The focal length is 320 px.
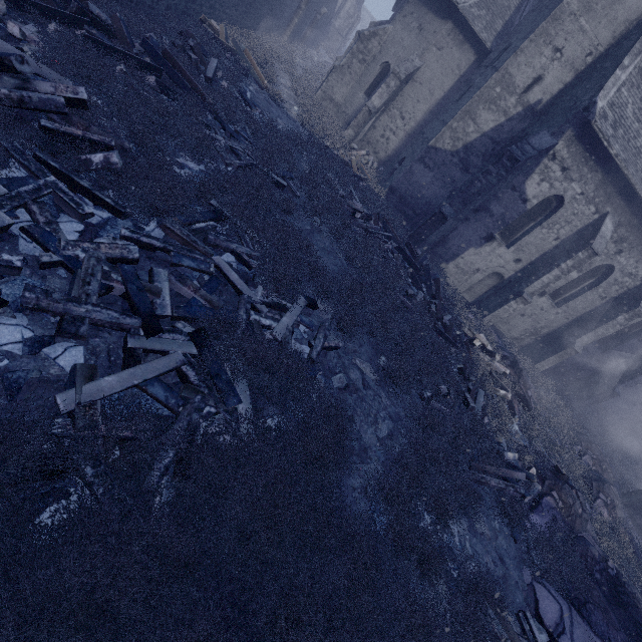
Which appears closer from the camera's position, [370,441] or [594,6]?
[370,441]

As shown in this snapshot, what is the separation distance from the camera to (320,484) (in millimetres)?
4270

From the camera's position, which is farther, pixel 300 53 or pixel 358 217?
pixel 300 53

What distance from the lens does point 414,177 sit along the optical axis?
15.0 meters

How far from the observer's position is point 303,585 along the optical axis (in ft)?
11.3

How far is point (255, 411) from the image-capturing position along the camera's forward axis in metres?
4.59

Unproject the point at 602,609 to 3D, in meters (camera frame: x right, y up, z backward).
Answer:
(5.93, -6.08, -6.77)

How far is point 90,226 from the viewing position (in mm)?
4602

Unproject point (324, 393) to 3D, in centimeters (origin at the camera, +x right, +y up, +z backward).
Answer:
(6, -118, -521)

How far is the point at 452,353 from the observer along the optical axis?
1016cm

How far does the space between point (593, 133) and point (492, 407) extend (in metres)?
10.4

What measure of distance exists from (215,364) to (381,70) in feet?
64.4

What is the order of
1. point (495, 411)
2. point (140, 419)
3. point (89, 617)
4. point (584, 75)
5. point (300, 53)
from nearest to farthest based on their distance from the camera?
point (89, 617), point (140, 419), point (495, 411), point (584, 75), point (300, 53)

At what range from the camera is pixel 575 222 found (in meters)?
13.1

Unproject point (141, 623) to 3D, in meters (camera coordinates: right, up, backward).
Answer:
(-1.40, -2.37, -2.51)

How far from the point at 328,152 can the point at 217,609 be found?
14.0m

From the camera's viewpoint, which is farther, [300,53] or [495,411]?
[300,53]

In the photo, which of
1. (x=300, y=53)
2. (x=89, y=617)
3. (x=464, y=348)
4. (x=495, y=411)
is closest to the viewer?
(x=89, y=617)

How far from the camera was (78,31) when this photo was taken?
6.64 metres

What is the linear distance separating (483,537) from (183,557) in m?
5.79

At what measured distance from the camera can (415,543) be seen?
4676 millimetres

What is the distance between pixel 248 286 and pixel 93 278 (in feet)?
7.78

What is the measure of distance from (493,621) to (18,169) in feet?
30.6
